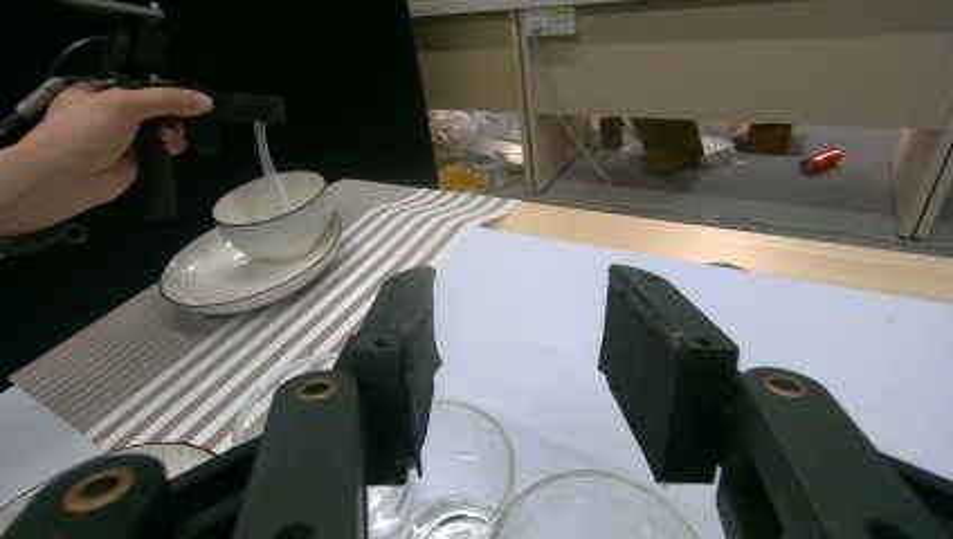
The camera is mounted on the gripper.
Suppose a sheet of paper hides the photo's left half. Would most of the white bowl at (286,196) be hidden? yes
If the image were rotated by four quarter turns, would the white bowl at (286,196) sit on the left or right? left
